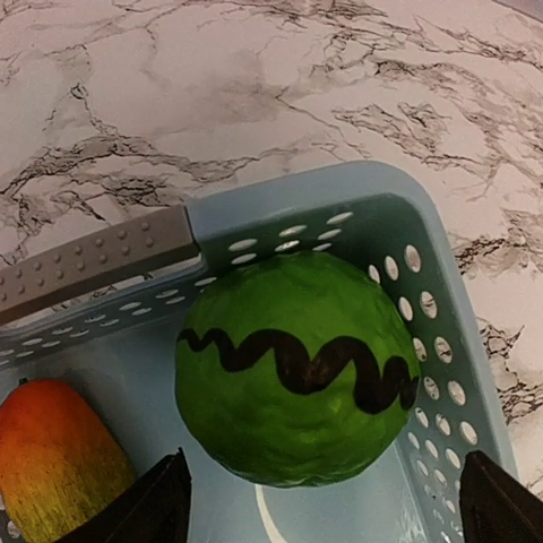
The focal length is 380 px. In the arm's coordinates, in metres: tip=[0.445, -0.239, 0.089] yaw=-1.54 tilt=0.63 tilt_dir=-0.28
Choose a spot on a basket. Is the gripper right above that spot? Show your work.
Basket: pixel (364, 212)
Going straight down, the gripper lands at: (323, 476)
Offset right in the image ≈ 0.014 m
Offset up in the image ≈ 0.075 m
Image right, in the arm's axes = (cos(yaw), sin(yaw)) = (cos(-1.54), sin(-1.54)) = (0.031, -1.000)
Image up, in the arm's axes = (-sin(yaw), cos(yaw)) = (1.000, 0.031)
Move = offset right × image right + offset up × image up = 0.014 × (0.031, -1.000) + 0.075 × (1.000, 0.031) = (0.075, -0.012) m
New position = tip + move = (0.445, -0.239) + (0.075, -0.012) = (0.520, -0.251) m
Distance to move = √(0.075² + (-0.012)²) = 0.076 m
Lined up (within 0.02 m)? 0.076 ≥ 0.02, so no
